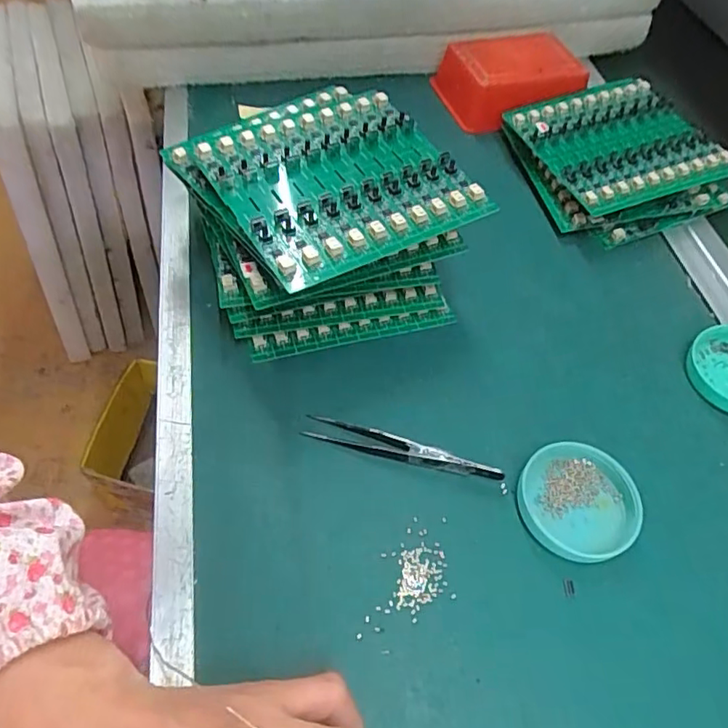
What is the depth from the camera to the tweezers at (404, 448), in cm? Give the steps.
Edge pixels: (301, 432), (504, 479)
Physical span parallel to the image plane ≈ 12.0 cm
Span in pixels = √((504 - 301)² + (479 - 432)²) = 208 px
Focal length ≈ 560 px
Distance = focal length × physical span / span in pixels = 560 × 12.0 / 208 = 32.3 cm
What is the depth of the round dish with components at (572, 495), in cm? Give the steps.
Edge pixels: (515, 500), (642, 501)
Physical span parallel to the image plane ≈ 7.0 cm
Span in pixels = √((642 - 515)² + (501 - 500)²) = 127 px
Distance = focal length × physical span / span in pixels = 560 × 7.0 / 127 = 30.9 cm
